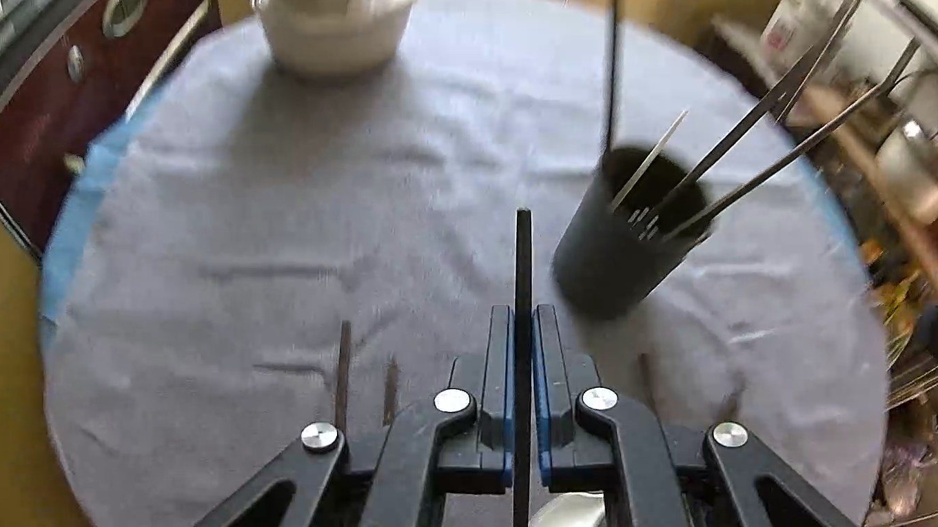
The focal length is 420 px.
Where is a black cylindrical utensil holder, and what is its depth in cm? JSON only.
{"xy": [606, 266], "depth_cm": 26.0}
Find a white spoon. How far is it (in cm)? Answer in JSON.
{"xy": [568, 518], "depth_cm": 19.8}
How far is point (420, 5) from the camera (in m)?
0.528
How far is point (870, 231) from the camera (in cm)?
81.9
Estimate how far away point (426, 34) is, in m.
0.480
